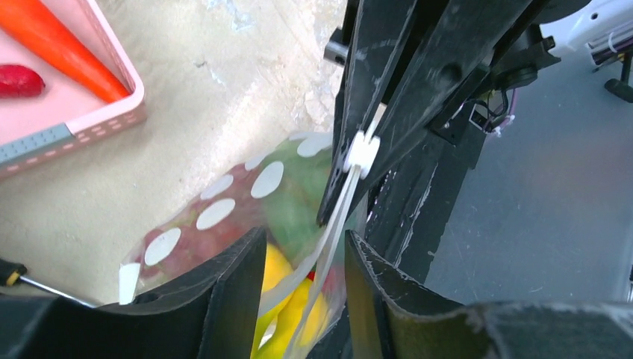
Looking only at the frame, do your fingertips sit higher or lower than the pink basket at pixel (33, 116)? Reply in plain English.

The fingertips are lower in the frame.

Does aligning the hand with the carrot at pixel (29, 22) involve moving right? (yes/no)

No

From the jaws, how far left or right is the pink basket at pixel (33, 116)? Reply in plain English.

The lateral offset of the pink basket from the gripper fingertips is 27.1 centimetres to the left.

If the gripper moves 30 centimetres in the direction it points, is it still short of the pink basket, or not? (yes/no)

No

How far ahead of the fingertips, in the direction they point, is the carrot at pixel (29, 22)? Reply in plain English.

The gripper's remaining advance to be level with the carrot at pixel (29, 22) is 21.7 centimetres.

